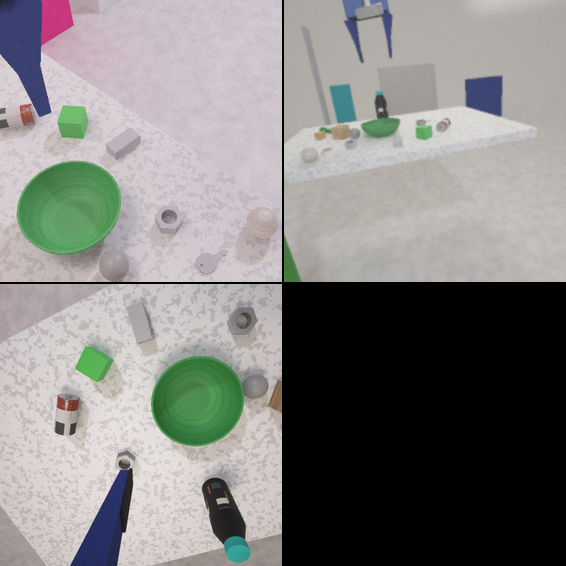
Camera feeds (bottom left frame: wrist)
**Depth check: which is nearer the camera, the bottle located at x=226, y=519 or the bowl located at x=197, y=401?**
It looks like the bottle is nearer.

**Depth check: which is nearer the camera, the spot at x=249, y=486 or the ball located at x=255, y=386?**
It looks like the ball located at x=255, y=386 is nearer.

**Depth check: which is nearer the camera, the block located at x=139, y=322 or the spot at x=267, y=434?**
It looks like the block located at x=139, y=322 is nearer.

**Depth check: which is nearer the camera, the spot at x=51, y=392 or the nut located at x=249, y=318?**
It looks like the nut located at x=249, y=318 is nearer.

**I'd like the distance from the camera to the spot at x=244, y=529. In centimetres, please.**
Estimated at 27.7 centimetres.

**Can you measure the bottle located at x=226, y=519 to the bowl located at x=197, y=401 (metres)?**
Estimated: 0.179 metres.

